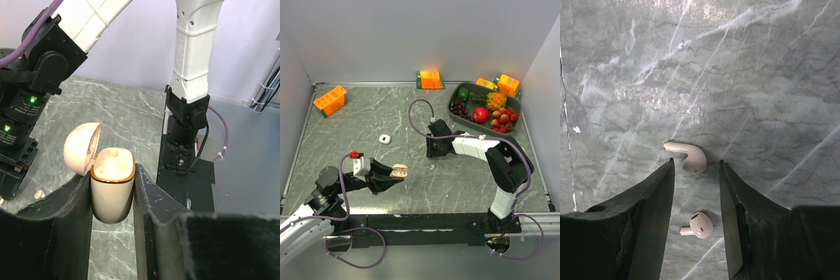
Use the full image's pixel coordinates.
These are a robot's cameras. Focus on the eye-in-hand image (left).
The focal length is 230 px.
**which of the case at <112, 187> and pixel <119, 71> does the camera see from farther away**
Pixel <119, 71>.

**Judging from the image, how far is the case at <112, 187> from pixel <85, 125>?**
35 mm.

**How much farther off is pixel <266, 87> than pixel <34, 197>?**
316 mm.

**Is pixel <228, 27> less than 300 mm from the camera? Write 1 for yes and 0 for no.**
0

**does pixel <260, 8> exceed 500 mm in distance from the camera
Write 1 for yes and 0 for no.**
1

